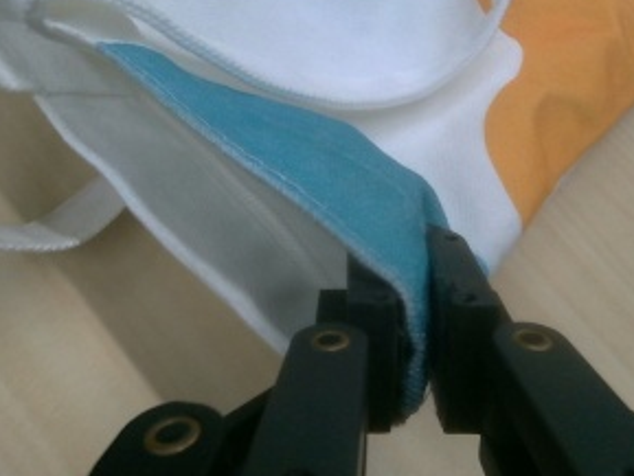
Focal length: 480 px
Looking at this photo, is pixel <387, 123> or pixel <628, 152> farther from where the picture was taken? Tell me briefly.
Looks like pixel <628, 152>.
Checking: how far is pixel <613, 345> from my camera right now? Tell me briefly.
The depth is 0.173 m.
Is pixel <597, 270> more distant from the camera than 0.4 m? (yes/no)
No.
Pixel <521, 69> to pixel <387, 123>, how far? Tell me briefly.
roughly 0.071 m
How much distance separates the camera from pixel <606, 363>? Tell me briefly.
Looks like 0.169 m.
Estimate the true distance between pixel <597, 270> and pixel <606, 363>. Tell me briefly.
Somewhere around 0.038 m.
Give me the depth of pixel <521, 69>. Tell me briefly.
0.200 m.
